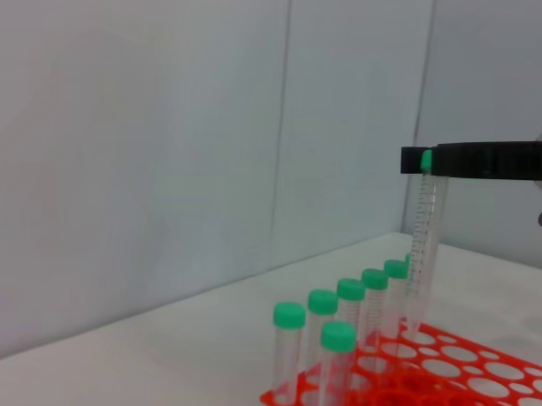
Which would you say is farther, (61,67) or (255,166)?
(255,166)

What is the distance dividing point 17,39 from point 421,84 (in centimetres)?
69.6

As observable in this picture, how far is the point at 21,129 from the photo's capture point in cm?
44.4

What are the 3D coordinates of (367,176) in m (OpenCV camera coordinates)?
(0.157, -0.043, 0.882)

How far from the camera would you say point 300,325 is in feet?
1.104

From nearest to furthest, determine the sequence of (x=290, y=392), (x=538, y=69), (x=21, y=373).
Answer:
(x=290, y=392) → (x=21, y=373) → (x=538, y=69)

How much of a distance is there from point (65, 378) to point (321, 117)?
469 millimetres

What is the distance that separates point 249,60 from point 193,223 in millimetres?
199

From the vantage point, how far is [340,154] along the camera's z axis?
0.809 metres

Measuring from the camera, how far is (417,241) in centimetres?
44.9

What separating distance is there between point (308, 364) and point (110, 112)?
29.2 cm

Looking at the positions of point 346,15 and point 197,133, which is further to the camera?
point 346,15

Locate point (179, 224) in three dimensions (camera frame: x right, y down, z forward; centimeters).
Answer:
(-10.2, 2.4, 59.7)

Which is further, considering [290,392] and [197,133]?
[197,133]

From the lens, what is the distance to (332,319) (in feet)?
1.198

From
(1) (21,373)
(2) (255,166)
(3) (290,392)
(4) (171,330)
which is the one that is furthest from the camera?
(2) (255,166)

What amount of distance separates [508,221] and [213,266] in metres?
0.522

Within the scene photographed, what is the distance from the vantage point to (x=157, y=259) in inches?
23.03

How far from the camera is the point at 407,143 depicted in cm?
95.3

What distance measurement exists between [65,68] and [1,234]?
0.493 feet

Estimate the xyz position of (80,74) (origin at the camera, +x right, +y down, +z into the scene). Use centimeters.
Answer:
(-16.6, -11.2, 47.1)

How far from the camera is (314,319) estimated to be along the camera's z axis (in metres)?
0.364

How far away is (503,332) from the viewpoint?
2.044ft
